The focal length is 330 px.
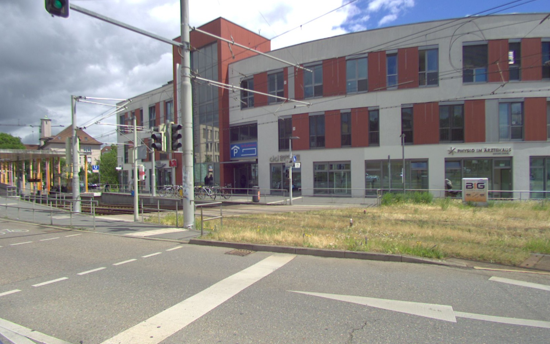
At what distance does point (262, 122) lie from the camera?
96.3 ft

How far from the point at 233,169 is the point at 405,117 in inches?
617

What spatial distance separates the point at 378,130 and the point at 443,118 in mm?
4386

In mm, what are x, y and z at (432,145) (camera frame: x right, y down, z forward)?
(11164, -1827, 24377)

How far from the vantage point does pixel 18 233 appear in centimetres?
1014

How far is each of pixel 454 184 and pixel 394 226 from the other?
1567 cm

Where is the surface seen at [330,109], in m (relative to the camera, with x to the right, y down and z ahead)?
(4.29, -4.75, 26.51)

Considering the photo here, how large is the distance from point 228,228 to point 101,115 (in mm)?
15248

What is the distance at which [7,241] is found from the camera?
8.49m

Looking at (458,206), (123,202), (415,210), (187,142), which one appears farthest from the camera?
(123,202)

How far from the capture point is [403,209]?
52.6 ft

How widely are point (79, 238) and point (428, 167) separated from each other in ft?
74.6

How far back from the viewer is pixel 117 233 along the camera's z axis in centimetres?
973

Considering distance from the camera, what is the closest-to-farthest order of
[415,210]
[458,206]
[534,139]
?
[415,210] → [458,206] → [534,139]

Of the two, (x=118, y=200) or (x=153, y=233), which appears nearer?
(x=153, y=233)

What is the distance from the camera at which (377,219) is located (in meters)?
12.4

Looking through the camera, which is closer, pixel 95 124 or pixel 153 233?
pixel 153 233

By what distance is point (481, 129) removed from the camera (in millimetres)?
23977

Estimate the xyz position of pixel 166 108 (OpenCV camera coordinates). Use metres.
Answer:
(-12.91, -7.33, 38.56)

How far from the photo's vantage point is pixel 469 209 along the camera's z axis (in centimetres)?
1609

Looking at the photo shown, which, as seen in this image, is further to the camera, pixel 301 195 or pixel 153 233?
pixel 301 195

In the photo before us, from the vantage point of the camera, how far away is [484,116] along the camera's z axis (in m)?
23.9

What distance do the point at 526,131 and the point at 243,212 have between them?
2052 centimetres
